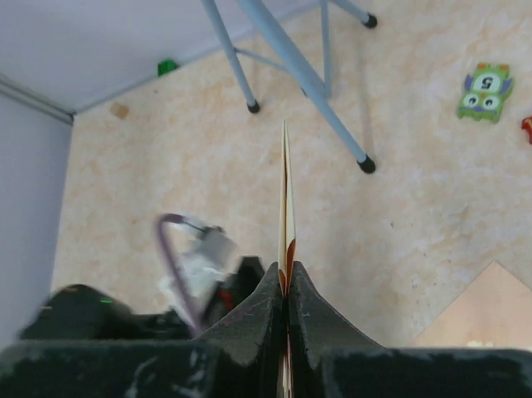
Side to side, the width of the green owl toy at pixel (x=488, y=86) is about 5.2 cm.
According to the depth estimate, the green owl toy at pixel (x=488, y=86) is 46.5 cm from the camera.
